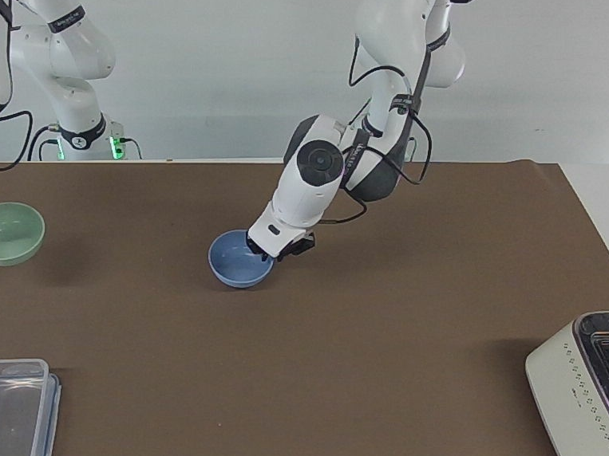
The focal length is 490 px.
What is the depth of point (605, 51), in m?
1.744
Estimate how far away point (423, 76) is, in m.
0.758
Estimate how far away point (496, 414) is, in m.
0.884
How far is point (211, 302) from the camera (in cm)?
101.1
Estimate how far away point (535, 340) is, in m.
0.970
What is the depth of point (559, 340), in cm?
82.9
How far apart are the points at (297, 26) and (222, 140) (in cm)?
54.8
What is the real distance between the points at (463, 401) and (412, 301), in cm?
21.6
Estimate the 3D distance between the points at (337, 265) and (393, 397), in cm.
30.2
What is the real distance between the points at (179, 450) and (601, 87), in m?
2.043
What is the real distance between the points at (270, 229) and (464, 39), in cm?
133.6
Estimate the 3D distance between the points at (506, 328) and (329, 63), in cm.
113.3
